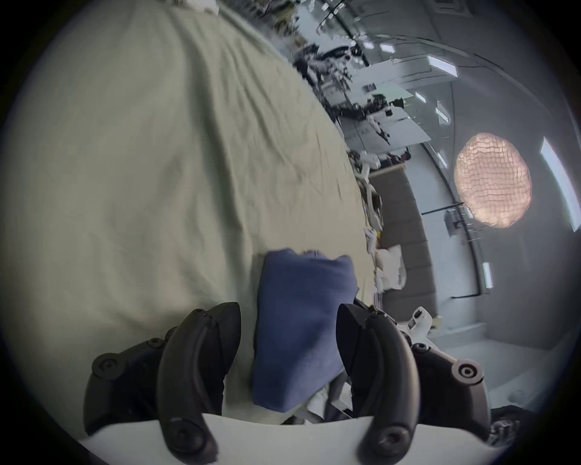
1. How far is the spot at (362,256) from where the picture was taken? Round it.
It's roughly 58 cm from the lens.
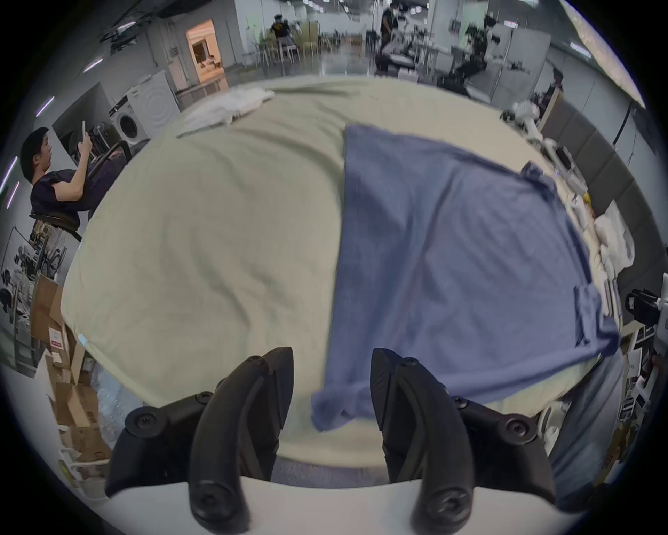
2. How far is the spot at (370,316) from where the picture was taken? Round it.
It's roughly 18 cm from the lens.
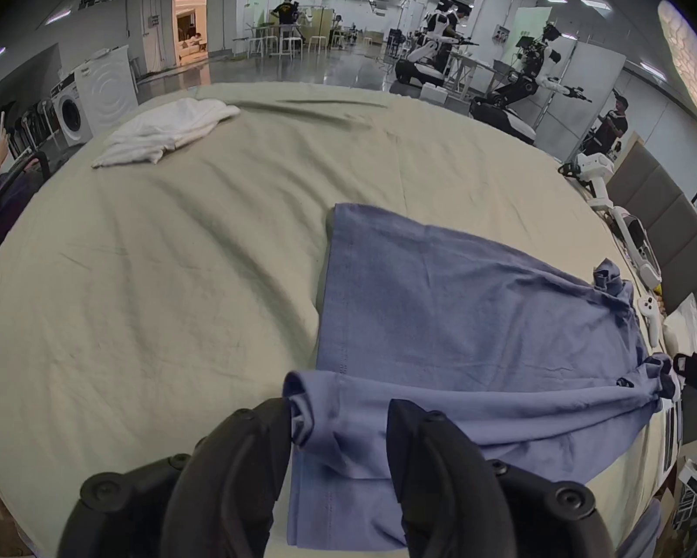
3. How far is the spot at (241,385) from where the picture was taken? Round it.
It's roughly 15 cm from the lens.
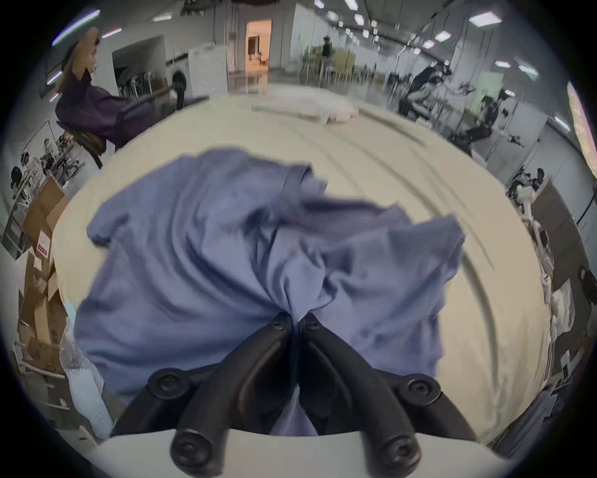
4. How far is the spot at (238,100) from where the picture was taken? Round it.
It's roughly 45 cm from the lens.
